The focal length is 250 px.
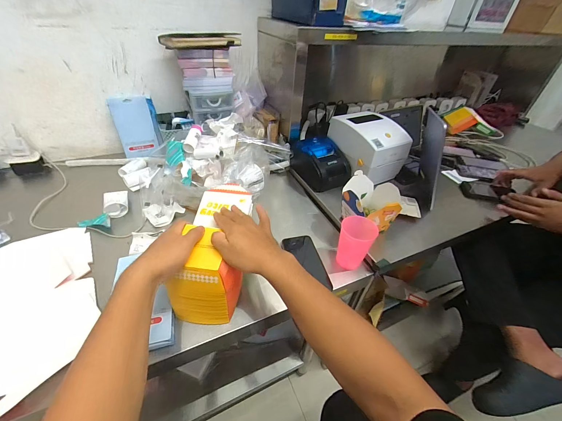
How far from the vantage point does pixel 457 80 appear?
1437mm

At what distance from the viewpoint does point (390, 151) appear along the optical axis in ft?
2.447

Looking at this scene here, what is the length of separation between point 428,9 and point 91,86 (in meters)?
1.425

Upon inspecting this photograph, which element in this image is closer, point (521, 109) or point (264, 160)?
point (264, 160)

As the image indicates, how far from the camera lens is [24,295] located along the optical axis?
514 mm

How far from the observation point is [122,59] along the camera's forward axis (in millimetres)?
794

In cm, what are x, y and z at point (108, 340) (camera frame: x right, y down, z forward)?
(-18.9, 14.2, 27.6)

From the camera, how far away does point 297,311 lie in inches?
14.14

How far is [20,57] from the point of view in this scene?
71.3 cm

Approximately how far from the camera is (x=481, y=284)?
0.832 m

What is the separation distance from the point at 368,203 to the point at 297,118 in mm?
359

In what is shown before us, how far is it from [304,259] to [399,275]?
811mm

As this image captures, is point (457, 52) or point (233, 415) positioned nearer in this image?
point (233, 415)

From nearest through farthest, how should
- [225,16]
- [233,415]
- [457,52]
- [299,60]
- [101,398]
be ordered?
[101,398], [299,60], [225,16], [233,415], [457,52]

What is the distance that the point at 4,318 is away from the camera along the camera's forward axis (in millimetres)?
471

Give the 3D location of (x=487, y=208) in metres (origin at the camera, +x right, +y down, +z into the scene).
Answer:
(0.625, -0.005, 0.764)

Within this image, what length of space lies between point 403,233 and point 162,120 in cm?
89.3

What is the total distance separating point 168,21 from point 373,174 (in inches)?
31.19

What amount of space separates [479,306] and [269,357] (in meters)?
0.801

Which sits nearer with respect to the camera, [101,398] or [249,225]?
[101,398]

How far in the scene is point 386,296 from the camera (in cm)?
118.7

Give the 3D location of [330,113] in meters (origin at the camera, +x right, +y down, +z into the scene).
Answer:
(0.221, -0.431, 1.121)

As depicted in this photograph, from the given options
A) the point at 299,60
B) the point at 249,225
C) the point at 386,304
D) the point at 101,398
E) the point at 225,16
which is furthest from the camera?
the point at 386,304
